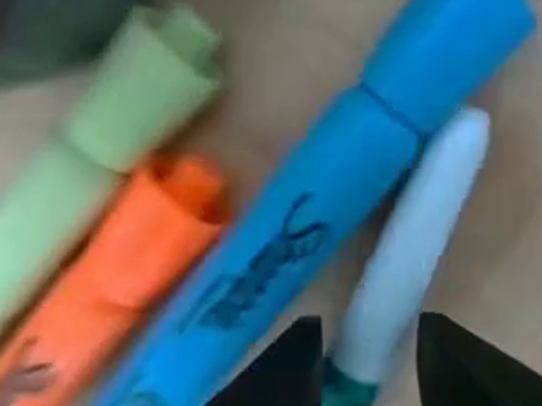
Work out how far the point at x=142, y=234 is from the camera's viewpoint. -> The point at x=142, y=234 lies at roughly 10 centimetres from the camera.
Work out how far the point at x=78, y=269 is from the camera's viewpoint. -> The point at x=78, y=269 lies at roughly 11 centimetres from the camera.
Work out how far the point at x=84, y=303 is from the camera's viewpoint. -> The point at x=84, y=303 lies at roughly 11 centimetres from the camera.
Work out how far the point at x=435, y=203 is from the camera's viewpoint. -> The point at x=435, y=203 lies at roughly 9 centimetres from the camera.
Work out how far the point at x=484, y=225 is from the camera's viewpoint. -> The point at x=484, y=225 lies at roughly 11 centimetres from the camera.
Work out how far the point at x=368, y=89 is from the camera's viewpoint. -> The point at x=368, y=89 lies at roughly 9 centimetres from the camera.
